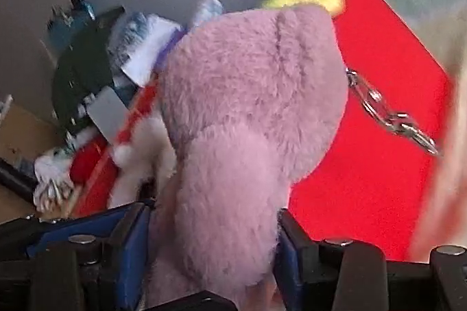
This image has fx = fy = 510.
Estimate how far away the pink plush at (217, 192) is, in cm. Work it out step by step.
True size ~ 8.2 cm
Edges: (182, 295), (281, 10)
Size in pixels = sqrt((281 - 182)**2 + (295 - 10)**2) = 302 px
Distance from the camera = focal length * true size / size in pixels = 510 * 8.2 / 302 = 13.8 cm
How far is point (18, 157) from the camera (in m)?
1.396
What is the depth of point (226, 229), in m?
0.118
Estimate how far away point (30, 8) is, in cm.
133.4
